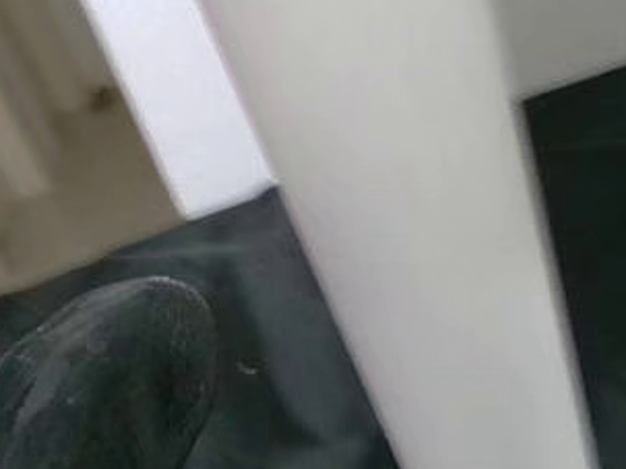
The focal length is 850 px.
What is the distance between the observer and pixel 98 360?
77 millimetres

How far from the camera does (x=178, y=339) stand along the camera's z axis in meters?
0.092

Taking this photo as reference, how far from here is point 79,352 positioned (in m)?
0.077

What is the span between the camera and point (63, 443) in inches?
2.66
